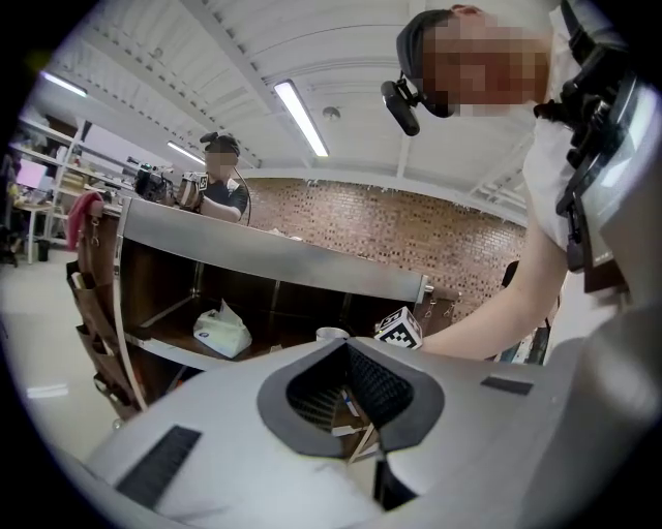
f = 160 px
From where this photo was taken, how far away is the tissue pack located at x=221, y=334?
0.32 m from the camera.
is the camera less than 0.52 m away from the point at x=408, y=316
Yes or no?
Yes
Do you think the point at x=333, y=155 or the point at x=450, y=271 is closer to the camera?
The point at x=450, y=271 sits closer.
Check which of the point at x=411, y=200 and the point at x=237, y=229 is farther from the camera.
It's the point at x=411, y=200.
